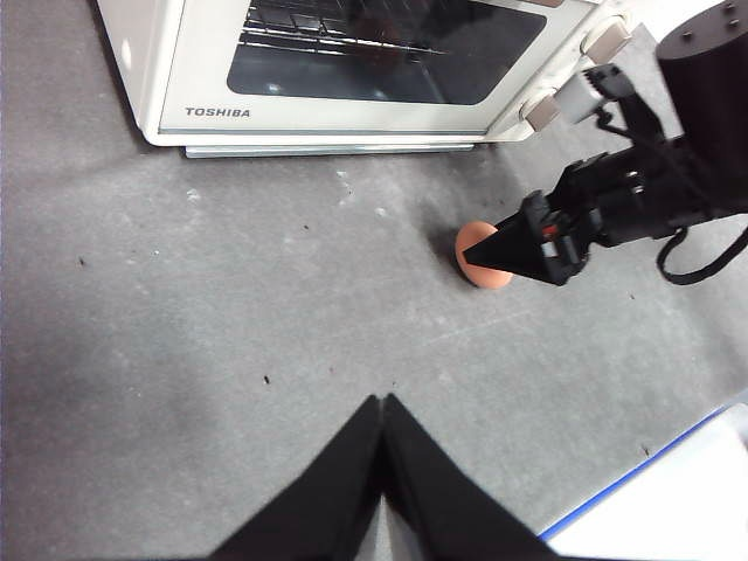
how far till the fingertips are even with the toaster oven near (227, 76)
Use cm.
22.9 centimeters
Right or left: which way to slide the gripper toward the toaster oven near (227, 76)?
left
Based on the wrist camera, what up or down move of the end effector aligns it with the toaster oven near (227, 76)? Use cm.
up: 7.4 centimeters
